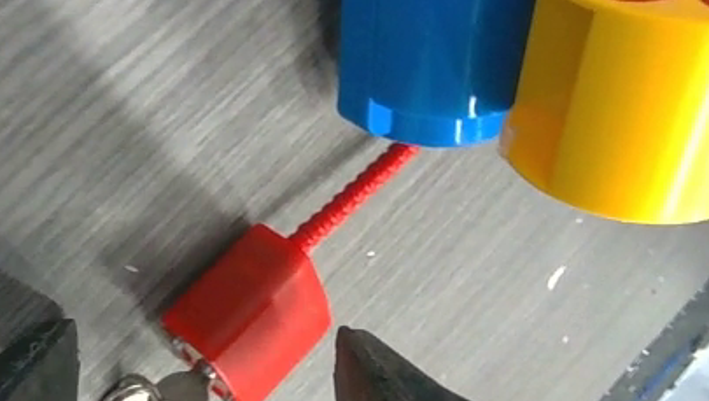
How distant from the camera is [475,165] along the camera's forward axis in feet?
0.74

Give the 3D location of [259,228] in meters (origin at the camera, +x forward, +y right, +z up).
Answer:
(0.161, -0.020, -0.006)

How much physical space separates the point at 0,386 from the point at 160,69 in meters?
0.06

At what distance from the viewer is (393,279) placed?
0.738 ft

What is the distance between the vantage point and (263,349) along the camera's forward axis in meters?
0.16

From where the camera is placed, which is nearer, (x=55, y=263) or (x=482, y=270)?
(x=55, y=263)

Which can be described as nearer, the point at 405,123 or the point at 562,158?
the point at 562,158

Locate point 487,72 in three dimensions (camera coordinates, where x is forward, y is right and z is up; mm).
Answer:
(139, 22, 22)

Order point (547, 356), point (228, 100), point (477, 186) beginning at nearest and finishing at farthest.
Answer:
point (228, 100)
point (477, 186)
point (547, 356)

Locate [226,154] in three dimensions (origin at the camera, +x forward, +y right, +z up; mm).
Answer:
(151, -26, 9)

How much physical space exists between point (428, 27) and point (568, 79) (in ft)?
0.09

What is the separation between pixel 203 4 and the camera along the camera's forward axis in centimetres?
12.9

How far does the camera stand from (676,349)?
1.755 feet

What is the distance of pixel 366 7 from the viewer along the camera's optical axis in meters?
0.14

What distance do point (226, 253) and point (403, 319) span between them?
9.6cm

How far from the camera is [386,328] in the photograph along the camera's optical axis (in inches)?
9.31

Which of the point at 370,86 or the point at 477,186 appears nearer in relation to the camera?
the point at 370,86

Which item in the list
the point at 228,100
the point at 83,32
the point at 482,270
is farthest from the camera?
the point at 482,270

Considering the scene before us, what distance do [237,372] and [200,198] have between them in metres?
0.04

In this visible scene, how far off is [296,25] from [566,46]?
0.174 feet

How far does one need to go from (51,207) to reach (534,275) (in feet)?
0.70

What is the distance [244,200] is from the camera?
0.529 feet

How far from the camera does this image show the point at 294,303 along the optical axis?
160 mm
